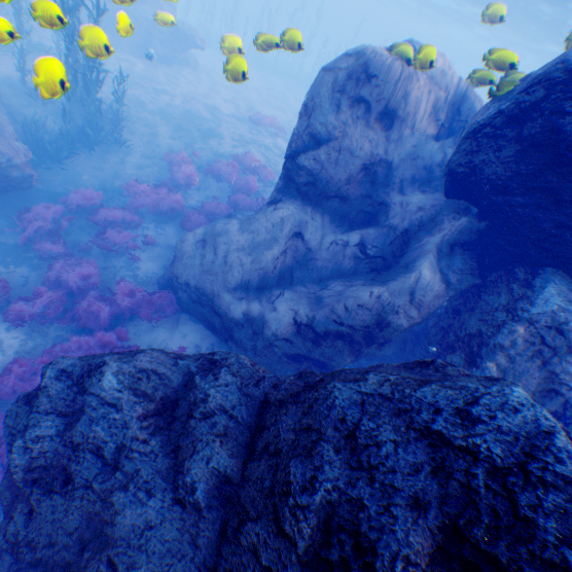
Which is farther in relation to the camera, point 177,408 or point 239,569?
point 177,408

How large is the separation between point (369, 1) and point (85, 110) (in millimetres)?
69538

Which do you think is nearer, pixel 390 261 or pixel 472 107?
pixel 390 261

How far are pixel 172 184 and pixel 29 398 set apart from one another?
40.8 feet

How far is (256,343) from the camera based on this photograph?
8067 millimetres

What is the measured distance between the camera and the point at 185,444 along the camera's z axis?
365 cm

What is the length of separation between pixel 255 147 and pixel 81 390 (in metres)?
17.6

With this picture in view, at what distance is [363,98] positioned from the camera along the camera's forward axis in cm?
779

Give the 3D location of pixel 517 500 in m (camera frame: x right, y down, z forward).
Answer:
(1.45, 1.34, 2.18)

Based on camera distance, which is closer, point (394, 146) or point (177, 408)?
point (177, 408)

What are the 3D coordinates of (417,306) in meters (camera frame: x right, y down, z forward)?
(2.62, 0.39, 6.77)

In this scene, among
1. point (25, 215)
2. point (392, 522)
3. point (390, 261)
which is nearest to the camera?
point (392, 522)

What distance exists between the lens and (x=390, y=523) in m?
2.35

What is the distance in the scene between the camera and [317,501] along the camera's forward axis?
8.55 feet

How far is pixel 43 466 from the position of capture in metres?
3.75

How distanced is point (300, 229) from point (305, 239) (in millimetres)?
264

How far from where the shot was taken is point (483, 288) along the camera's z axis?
21.9ft

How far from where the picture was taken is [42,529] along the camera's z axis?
356cm

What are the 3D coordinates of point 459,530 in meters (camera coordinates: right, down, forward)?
(1.14, 1.61, 2.28)

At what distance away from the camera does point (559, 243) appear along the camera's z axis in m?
5.30

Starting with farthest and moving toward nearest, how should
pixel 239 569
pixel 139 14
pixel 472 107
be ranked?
pixel 139 14
pixel 472 107
pixel 239 569

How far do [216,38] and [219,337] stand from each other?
159ft

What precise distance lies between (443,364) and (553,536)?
1.70m
